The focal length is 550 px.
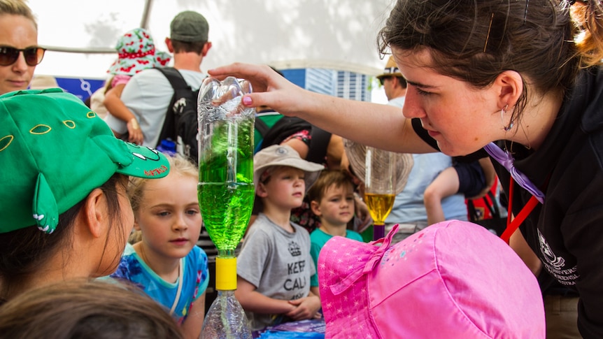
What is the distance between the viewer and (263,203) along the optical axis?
272 cm

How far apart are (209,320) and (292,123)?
5.33ft

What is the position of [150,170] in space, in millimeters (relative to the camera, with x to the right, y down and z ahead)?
(-331, 3, 1220)

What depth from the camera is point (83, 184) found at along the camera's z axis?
1.05m

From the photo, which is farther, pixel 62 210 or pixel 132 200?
pixel 132 200

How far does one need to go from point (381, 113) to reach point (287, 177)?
968 millimetres

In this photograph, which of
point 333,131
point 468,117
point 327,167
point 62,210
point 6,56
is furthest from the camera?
point 327,167

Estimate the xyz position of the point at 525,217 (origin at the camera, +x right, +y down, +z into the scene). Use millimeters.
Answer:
(553, 118, 1372)

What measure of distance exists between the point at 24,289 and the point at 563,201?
44.1 inches

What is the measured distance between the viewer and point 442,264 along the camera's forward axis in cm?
90

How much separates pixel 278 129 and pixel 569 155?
171cm

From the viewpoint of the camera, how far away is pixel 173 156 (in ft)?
7.47

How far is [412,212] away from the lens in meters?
2.94

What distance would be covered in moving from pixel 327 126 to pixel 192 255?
2.58 ft

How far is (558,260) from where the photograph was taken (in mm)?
1316

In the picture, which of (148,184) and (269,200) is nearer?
(148,184)

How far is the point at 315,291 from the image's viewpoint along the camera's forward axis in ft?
9.30

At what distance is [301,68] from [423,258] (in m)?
3.50

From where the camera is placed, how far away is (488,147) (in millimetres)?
1450

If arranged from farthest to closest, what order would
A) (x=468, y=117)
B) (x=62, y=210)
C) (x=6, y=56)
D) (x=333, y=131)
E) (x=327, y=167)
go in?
(x=327, y=167), (x=6, y=56), (x=333, y=131), (x=468, y=117), (x=62, y=210)

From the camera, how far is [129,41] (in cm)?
388

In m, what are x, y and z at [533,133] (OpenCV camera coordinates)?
(0.54, -0.08, 1.29)
